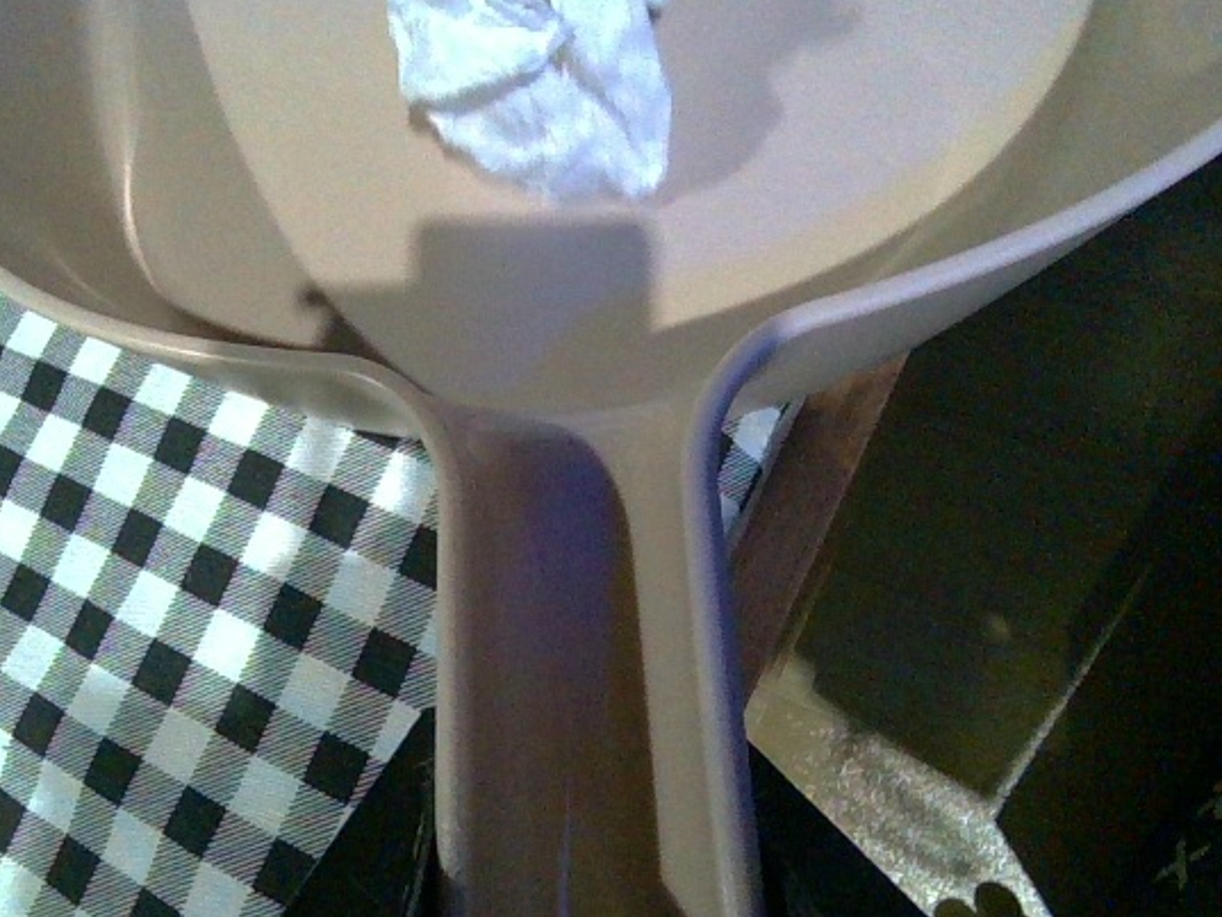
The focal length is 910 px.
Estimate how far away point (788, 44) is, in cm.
16.9
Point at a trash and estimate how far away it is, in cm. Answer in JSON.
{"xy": [538, 85], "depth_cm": 17.3}
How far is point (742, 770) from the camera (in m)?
0.079
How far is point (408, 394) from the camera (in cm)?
9.9
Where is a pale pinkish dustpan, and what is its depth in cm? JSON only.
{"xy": [110, 196], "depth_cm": 19.0}
